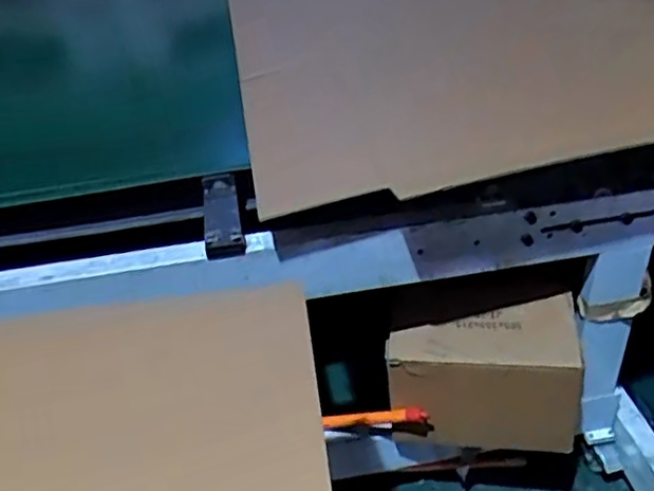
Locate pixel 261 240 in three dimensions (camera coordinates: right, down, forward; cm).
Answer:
(-11.1, -0.8, 114.9)

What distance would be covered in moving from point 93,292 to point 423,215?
1.812 ft

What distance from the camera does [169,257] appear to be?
1092 mm

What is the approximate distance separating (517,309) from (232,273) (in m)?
0.604

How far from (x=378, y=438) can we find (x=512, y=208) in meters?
0.560

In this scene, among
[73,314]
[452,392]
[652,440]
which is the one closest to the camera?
[73,314]

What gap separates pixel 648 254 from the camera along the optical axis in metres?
1.285

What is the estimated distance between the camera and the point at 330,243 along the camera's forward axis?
1.133 meters

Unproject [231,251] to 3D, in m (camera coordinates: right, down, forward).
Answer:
(-0.156, 0.010, 1.109)

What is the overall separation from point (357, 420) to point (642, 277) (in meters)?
0.629

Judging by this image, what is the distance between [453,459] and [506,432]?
0.202 meters

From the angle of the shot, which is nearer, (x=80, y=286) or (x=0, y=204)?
(x=80, y=286)

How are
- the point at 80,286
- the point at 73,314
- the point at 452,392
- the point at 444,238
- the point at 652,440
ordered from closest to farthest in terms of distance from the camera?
the point at 73,314 → the point at 80,286 → the point at 444,238 → the point at 452,392 → the point at 652,440

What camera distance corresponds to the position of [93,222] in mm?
1249

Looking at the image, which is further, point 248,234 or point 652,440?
point 652,440

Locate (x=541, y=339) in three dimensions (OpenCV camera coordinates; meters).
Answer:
(0.423, 0.184, 1.336)

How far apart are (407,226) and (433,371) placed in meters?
0.325

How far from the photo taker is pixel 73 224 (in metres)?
1.243

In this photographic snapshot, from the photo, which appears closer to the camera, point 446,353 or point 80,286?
point 80,286

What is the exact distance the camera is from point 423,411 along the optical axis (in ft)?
4.365

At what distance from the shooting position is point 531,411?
4.421ft

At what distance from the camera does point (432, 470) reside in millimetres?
1551

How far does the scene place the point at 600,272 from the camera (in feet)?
4.241
